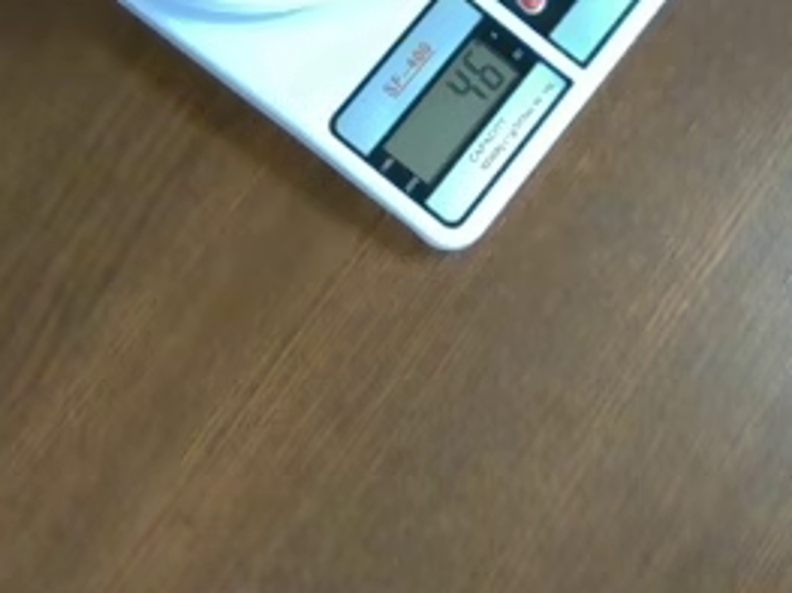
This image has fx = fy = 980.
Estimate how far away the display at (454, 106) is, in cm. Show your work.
Real size ≈ 5.1 cm
Opposite edges: (406, 165), (499, 54)
Size in the image = √((499 - 406)² + (165 - 54)²) = 145 px
Depth = focal length · real size / size in the image = 980 · 5.1 / 145 = 34.5 cm
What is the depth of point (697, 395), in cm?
33.1
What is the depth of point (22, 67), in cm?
35.1
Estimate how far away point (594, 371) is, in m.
0.331
